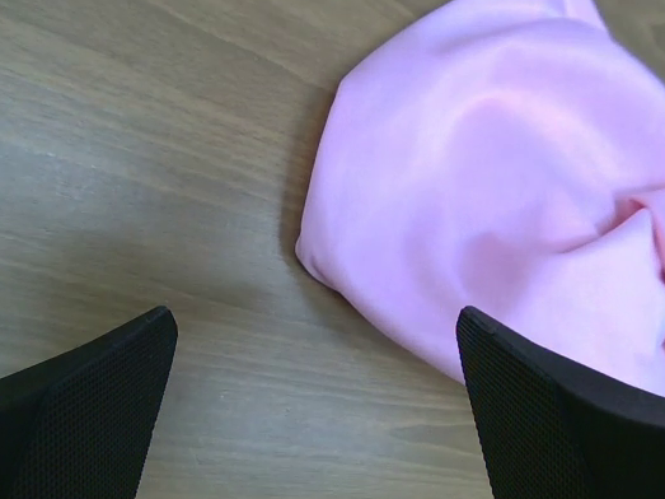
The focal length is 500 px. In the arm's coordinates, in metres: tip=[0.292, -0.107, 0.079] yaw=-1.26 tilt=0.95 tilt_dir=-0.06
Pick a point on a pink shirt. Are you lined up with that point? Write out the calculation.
Pink shirt: pixel (521, 189)
Going straight down, the gripper lands at: (246, 299)
Offset right in the image ≈ 0.139 m
Offset up in the image ≈ 0.051 m
Image right, in the arm's axes = (cos(yaw), sin(yaw)) = (cos(-1.26), sin(-1.26)) = (0.306, -0.952)
Image up, in the arm's axes = (-sin(yaw), cos(yaw)) = (0.952, 0.306)
Move = offset right · image right + offset up · image up = 0.139 · (0.306, -0.952) + 0.051 · (0.952, 0.306) = (0.091, -0.117) m
Target = tip + move = (0.292, -0.107) + (0.091, -0.117) = (0.383, -0.224) m
Distance to move = √(0.091² + (-0.117)²) = 0.148 m
Lined up (within 0.02 m)? 0.148 ≥ 0.02, so no
